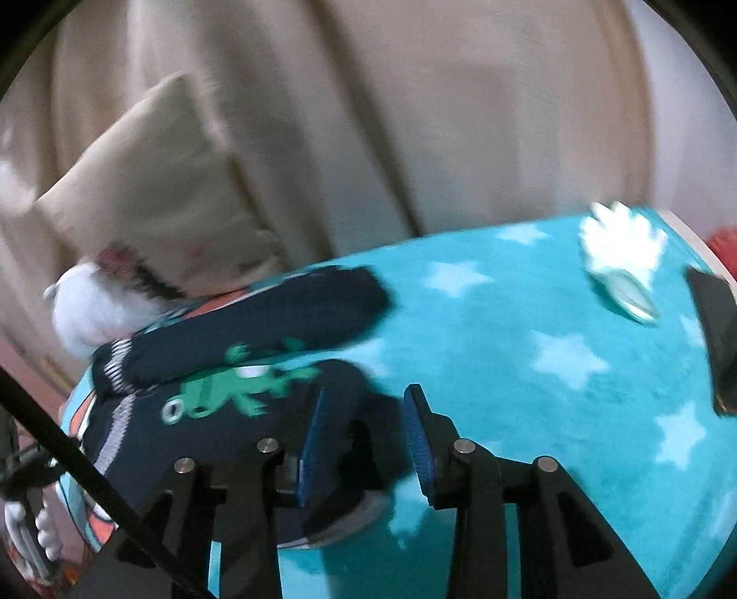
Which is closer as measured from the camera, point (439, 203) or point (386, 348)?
point (386, 348)

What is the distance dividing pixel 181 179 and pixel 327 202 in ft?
0.538

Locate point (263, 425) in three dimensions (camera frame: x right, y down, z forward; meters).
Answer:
(-0.071, 0.077, 0.180)

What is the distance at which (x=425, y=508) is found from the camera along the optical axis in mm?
112

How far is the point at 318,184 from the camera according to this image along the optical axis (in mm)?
285

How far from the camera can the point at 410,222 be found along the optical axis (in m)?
0.314

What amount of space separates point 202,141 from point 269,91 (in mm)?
83

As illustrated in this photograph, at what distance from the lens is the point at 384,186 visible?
0.917 feet

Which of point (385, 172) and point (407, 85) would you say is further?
point (385, 172)

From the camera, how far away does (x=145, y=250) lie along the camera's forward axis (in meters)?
0.256

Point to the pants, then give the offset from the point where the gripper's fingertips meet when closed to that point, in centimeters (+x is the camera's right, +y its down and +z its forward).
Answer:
[240, 350], offset (-10.7, -0.7, 9.6)

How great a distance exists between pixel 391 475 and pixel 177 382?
24.4 centimetres

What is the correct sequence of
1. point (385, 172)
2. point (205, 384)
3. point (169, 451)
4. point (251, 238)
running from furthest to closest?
1. point (251, 238)
2. point (385, 172)
3. point (205, 384)
4. point (169, 451)

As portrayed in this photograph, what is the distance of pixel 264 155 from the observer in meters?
0.254

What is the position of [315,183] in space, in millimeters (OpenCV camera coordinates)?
(-54, -147, 285)

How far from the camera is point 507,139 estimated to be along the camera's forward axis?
0.754ft

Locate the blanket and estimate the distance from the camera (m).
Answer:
[553, 369], 0.143 m

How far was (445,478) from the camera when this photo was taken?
0.220 feet

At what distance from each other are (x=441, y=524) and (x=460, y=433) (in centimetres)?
5.1
